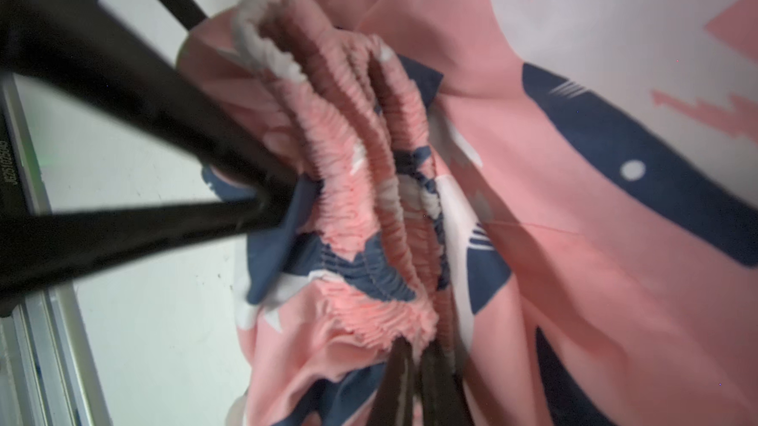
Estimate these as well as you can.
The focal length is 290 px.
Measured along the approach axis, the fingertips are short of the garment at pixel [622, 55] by 3.1 centimetres.
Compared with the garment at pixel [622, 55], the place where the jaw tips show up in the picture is lower.
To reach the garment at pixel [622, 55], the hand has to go right.
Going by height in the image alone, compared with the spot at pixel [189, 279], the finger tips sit lower.
